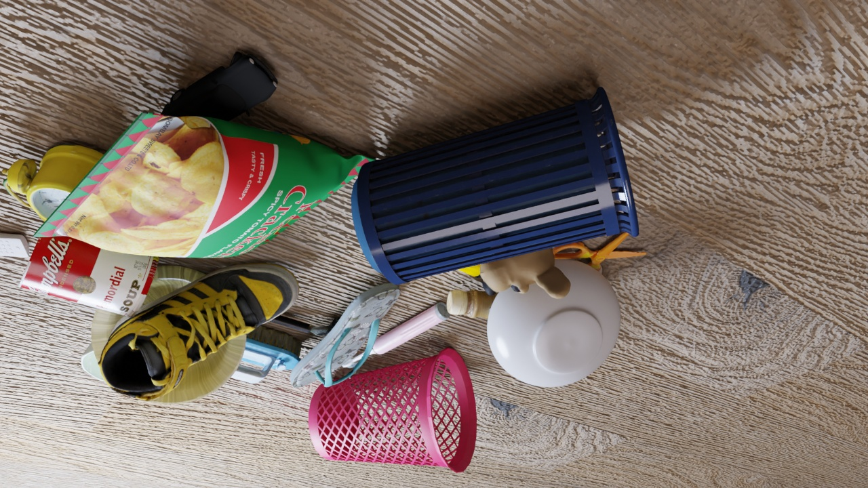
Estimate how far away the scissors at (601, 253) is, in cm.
80.1
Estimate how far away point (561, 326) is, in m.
0.75
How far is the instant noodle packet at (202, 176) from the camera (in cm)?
59.3
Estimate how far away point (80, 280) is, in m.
0.65
